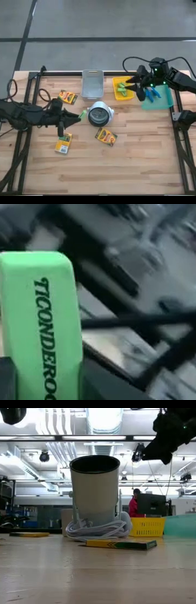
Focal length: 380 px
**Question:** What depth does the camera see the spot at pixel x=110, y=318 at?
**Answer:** 0.69m.

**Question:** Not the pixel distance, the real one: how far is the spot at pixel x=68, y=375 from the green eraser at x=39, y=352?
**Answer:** 0.01m.

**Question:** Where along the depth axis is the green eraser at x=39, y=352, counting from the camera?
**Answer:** 0.10m.

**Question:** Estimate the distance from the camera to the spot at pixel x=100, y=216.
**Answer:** 1.15m.

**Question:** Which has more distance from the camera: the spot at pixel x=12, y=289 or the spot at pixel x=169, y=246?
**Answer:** The spot at pixel x=169, y=246.

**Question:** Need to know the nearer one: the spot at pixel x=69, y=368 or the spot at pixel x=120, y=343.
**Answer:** The spot at pixel x=69, y=368.

